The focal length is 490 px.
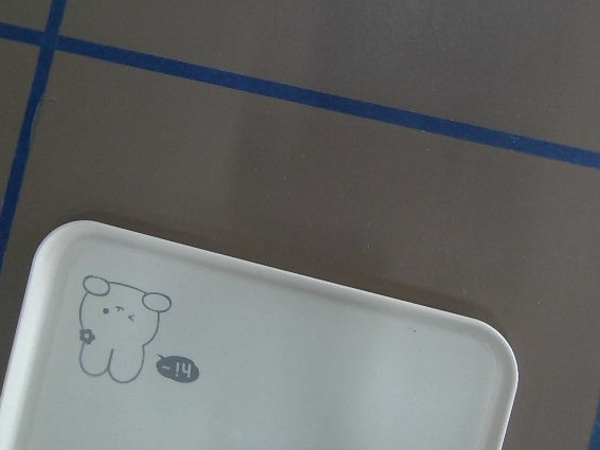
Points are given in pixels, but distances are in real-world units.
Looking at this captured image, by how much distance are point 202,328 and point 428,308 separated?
0.475ft

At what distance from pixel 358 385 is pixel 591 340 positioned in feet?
0.487

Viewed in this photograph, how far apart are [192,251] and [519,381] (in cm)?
22.3

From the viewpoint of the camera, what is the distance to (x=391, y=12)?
30.9 cm

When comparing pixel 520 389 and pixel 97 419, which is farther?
pixel 97 419

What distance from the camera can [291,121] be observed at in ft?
1.035

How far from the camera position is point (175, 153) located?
322mm

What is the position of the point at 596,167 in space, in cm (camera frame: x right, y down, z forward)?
(18.5, -3.6, 29.9)

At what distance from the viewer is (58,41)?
32.8 cm

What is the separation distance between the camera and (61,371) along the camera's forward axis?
327 mm

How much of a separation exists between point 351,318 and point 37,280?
20.4cm

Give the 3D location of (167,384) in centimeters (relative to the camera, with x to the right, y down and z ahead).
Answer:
(-8.6, 10.4, 32.1)

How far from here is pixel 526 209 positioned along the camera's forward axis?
11.93 inches

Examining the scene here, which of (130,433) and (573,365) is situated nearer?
(573,365)

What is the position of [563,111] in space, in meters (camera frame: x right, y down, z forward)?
(0.165, -0.071, 0.300)

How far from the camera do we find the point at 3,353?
33.3 cm

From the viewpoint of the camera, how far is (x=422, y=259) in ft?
1.014

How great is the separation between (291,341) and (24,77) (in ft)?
0.818

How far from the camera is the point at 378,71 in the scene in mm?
310

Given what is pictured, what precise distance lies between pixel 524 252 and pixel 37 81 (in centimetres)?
33.7
